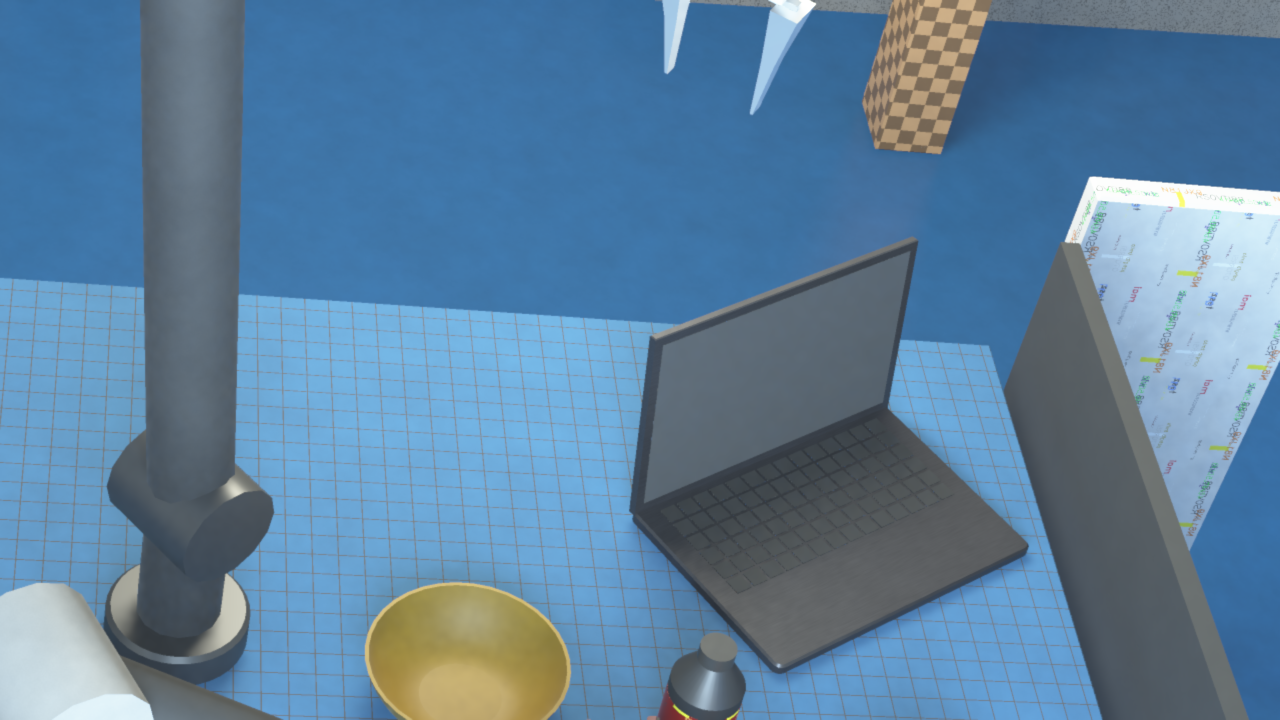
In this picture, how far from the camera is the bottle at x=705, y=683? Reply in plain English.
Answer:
The image puts the bottle at x=705, y=683 at a depth of 2.09 m.
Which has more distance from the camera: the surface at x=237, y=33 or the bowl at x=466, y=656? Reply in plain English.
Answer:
Between the bowl at x=466, y=656 and the surface at x=237, y=33, the one lying at greater depth is the bowl at x=466, y=656.
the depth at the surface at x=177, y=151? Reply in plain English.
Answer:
The distance from the camera to the surface at x=177, y=151 is 1.77 m.
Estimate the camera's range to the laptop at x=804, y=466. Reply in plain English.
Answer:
The laptop at x=804, y=466 is at a depth of 2.44 m.
